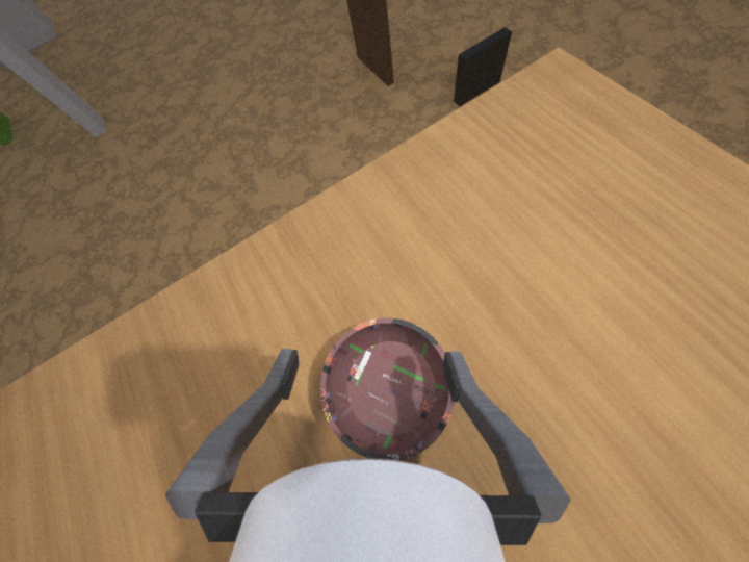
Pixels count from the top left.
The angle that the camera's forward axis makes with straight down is 23 deg.
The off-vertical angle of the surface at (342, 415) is 16 deg.
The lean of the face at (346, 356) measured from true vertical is 17 deg.
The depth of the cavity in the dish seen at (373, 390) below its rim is 1.0 inches.
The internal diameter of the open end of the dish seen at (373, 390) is 2.8 inches.
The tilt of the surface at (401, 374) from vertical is 90 deg.
